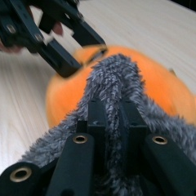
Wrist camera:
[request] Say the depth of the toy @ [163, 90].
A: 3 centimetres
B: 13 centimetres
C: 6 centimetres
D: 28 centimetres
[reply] B
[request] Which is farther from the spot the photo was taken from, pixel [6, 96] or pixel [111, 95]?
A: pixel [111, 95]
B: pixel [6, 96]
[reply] B
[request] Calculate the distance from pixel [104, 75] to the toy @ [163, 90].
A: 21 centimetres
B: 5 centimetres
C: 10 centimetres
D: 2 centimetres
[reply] B
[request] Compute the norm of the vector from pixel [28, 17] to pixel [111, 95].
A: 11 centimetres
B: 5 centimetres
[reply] A
